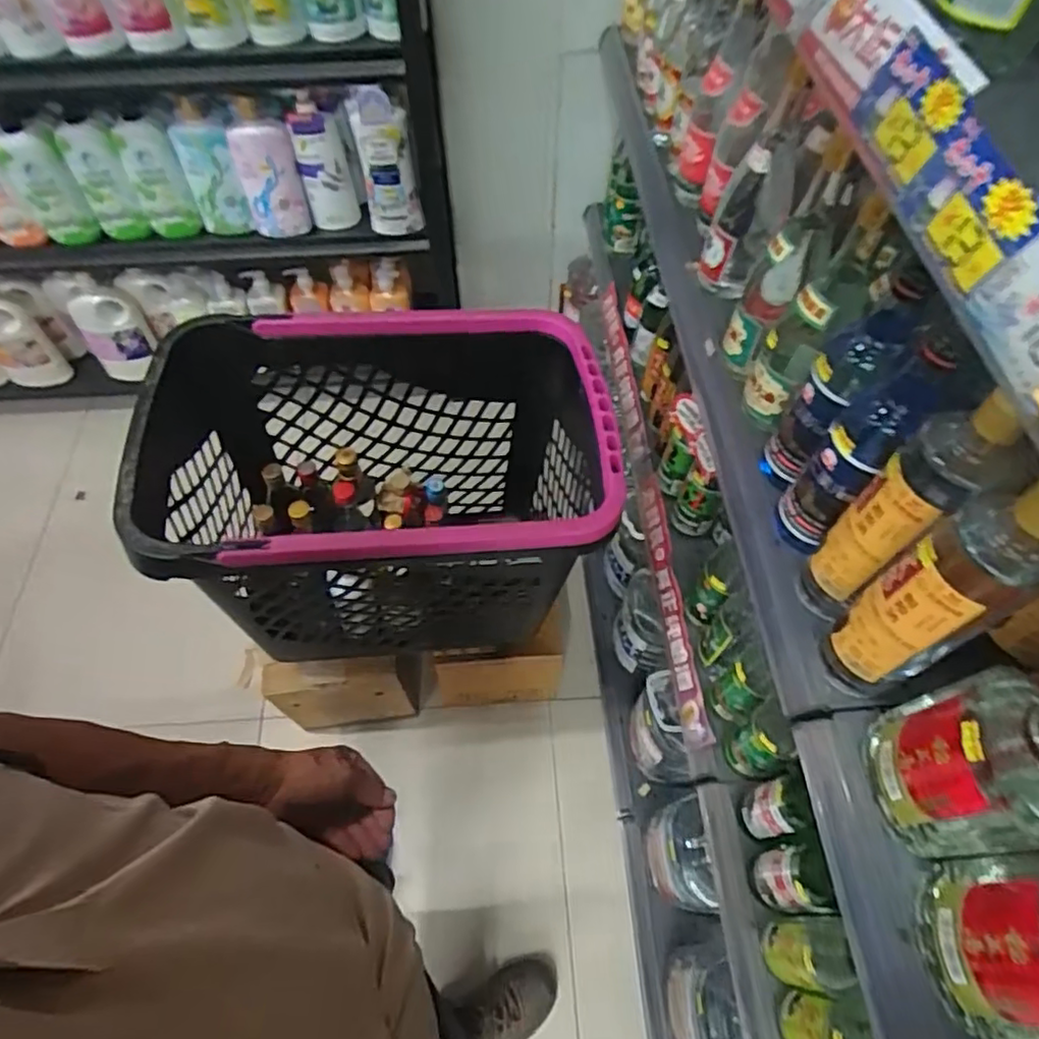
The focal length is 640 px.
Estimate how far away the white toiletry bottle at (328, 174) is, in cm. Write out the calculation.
Edges: (305, 101), (340, 231)
Actual size ≈ 27.1 cm
Apparent size = sqrt((340 - 305)^2 + (231 - 101)^2) = 135 px
Depth = focal length * actual size / apparent size = 640 * 27.1 / 135 = 128.5 cm
